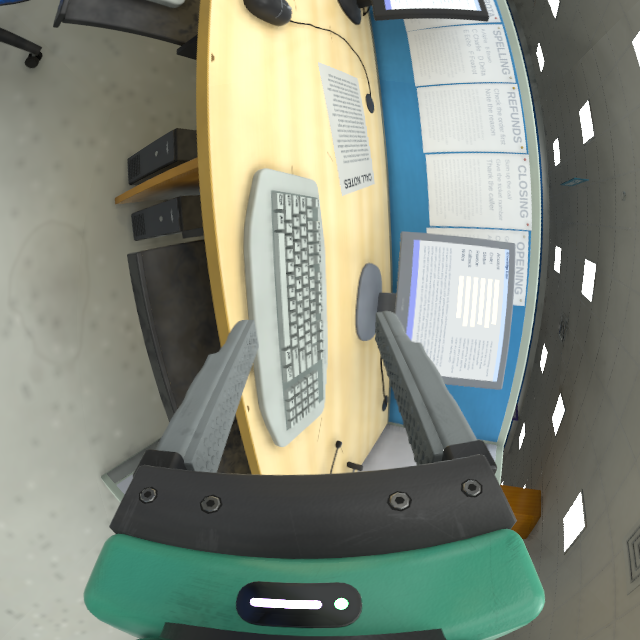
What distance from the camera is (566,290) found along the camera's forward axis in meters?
4.674

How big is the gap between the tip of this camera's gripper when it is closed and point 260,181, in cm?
29.0

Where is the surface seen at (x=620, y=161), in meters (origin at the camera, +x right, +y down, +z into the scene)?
(3.387, -1.786, 1.953)

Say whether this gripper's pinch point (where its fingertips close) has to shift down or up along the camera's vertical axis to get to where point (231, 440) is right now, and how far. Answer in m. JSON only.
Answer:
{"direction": "down", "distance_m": 0.225}

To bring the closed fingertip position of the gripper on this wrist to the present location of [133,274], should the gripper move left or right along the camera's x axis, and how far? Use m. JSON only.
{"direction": "left", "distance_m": 0.248}

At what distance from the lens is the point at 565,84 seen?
3.015m

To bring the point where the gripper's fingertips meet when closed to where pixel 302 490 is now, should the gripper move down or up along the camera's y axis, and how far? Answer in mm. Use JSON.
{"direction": "down", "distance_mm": 29}

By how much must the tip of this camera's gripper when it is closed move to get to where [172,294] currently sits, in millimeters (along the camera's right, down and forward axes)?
(-211, -42, 244)

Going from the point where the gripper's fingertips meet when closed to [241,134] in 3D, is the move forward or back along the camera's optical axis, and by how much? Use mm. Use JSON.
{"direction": "forward", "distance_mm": 182}

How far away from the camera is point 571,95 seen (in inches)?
114.88

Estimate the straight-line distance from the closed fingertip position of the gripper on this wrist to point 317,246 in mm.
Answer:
356

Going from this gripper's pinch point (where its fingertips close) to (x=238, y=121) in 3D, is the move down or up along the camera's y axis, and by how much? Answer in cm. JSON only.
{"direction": "up", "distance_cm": 26.7}

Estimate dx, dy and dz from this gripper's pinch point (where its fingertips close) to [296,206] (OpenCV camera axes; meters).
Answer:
(-0.033, -0.174, 0.270)

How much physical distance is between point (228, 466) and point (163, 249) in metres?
0.416

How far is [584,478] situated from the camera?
240.6 cm

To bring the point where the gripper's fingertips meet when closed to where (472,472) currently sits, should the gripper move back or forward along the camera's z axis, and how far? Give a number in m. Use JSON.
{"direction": "back", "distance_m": 0.114}

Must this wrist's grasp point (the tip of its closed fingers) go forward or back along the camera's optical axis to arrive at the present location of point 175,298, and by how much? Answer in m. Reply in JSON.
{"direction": "forward", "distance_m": 0.249}

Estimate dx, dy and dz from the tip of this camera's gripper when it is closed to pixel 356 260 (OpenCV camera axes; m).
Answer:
(0.086, -0.142, 0.531)

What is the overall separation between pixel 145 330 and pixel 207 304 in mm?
115
